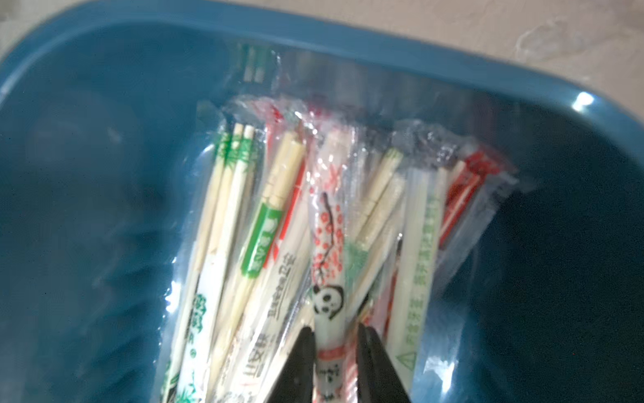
**What's the z-distance of point x=405, y=236 from the camera? Reply in plain English.**
Close to 0.089 m.

**Range to point x=457, y=292? Reply in plain English.**
It's 0.116 m away.

**Report the depth value at point x=22, y=350. Reply in plain English.**
0.087 m from the camera.

**Guess how far point x=519, y=291 is from the lens. Reply in plain English.**
Close to 0.097 m.

